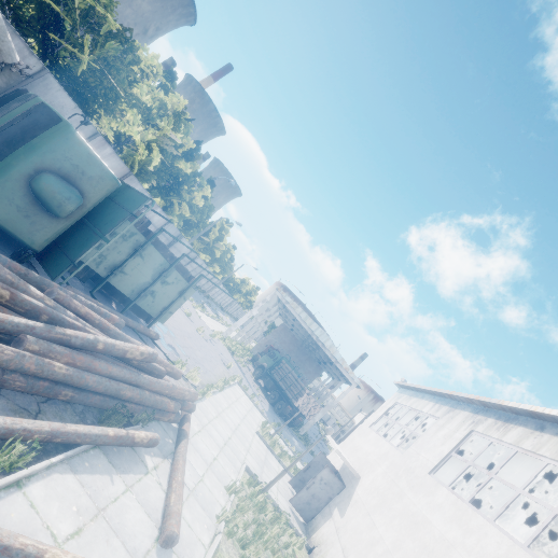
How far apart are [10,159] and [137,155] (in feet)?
34.8

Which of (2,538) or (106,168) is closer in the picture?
(2,538)

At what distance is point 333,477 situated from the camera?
14220 millimetres

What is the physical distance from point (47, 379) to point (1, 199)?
15.1 ft

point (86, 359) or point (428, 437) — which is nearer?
point (86, 359)

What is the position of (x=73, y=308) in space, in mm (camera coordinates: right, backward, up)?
(-4363, -7642, -666)

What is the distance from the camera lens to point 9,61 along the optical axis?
28.9ft

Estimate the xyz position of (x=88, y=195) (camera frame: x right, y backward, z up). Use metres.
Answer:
(-4.83, -9.26, 2.09)

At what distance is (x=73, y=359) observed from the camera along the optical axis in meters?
6.50

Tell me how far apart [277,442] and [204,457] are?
11.7m

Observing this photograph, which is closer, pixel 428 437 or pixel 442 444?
pixel 442 444

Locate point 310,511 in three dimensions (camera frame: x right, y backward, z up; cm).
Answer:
(136, -1394, -978)

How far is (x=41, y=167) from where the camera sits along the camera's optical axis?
8.39 m

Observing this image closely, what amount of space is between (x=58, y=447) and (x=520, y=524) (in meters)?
24.0

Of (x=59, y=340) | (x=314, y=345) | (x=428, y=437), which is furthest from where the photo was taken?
(x=314, y=345)

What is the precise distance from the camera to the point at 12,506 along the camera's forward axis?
4.31 m

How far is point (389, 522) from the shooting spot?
9.87 m

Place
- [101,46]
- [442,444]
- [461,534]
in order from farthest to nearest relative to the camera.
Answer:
[101,46] → [442,444] → [461,534]

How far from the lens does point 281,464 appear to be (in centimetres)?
1818

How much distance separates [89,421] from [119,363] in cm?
158

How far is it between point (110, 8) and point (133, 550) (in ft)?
54.2

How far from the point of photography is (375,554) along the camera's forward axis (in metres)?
9.15

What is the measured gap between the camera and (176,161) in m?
24.5
